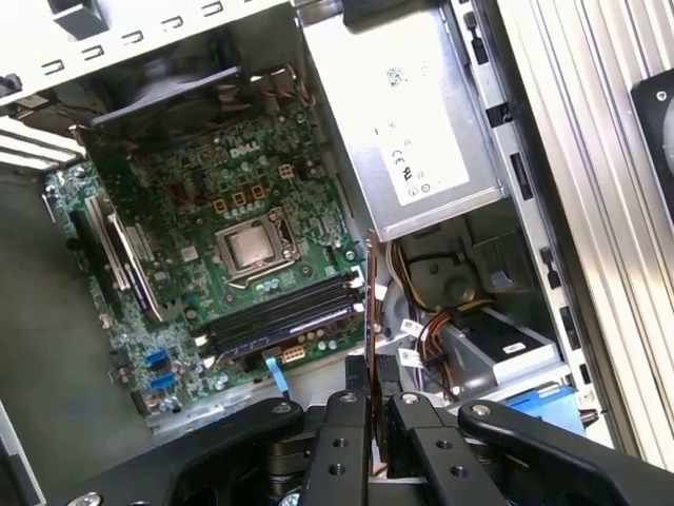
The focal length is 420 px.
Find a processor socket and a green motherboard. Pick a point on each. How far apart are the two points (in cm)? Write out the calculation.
Processor socket: pixel (256, 247), depth ≈ 37.9 cm
Green motherboard: pixel (228, 216), depth ≈ 37.3 cm
Offset in the image plane ≈ 3.6 cm
Depth offset = 37.9 - 37.3 = 0.6 cm
Straight-line distance = sqrt(offset in the image plane^2 + depth offset^2) = sqrt(3.6^2 + 0.6^2) = 3.6 cm
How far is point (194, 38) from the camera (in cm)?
22.3
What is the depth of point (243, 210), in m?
0.374
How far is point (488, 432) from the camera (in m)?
0.102
